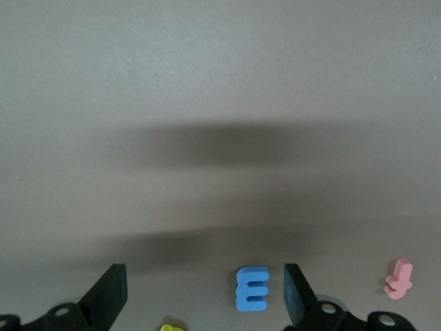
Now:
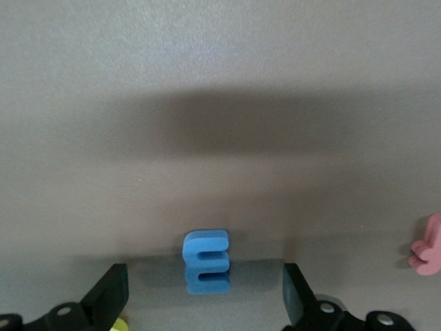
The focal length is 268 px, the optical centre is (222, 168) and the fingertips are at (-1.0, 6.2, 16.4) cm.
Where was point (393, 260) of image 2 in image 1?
[374, 288]
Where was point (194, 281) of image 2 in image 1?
[243, 301]
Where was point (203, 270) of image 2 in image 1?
[250, 294]
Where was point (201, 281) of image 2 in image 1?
[248, 302]
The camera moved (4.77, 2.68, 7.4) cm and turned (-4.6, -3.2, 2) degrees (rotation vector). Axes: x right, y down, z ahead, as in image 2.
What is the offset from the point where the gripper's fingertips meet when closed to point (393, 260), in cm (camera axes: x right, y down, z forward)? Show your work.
Match in image 1: (374, 288)
Lens distortion: small
Without the rotation = (374, 288) rotated by (4.6, 3.2, -2) degrees = (393, 261)
Parallax in y = 261 - 260 = 1 px, too small to triangulate
Depth by eye ≈ 14.9 cm
Right of the camera = (x - centre x) · depth / focal length = (393 - 222) · 14.9 / 268 = 9.5 cm
Down from the camera = (y - centre y) · depth / focal length = (260 - 168) · 14.9 / 268 = 5.1 cm
Offset = (right, down, depth) - fingertips = (9.5, 5.1, 14.9) - (-1.0, 6.2, 16.4) = (10.5, -1.1, -1.5) cm
Is that point where the fingertips would close? no
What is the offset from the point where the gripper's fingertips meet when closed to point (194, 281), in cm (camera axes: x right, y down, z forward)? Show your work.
Match in image 1: (243, 301)
Lens distortion: small
Without the rotation = (243, 301) rotated by (4.6, 3.2, -2) degrees = (261, 275)
Parallax in x = 261 - 194 = 67 px
Pixels from centre = 261 - 222 = 39 px
Depth = (focal length · move right - pixels from centre · move ahead) / parallax = (268 · 4.77 - 39 · 7.4) / 67 = (1278.36 - 288.6) / 67 = 989.76 / 67 = 14.8 cm
Right of the camera = (x - centre x) · depth / focal length = (194 - 222) · 14.8 / 268 = -1.5 cm
Down from the camera = (y - centre y) · depth / focal length = (281 - 168) · 14.8 / 268 = 6.2 cm
Offset = (right, down, depth) - fingertips = (-1.5, 6.2, 14.8) - (-1.0, 6.2, 16.4) = (-0.5, 0.0, -1.6) cm
Is that point where the fingertips would close? yes
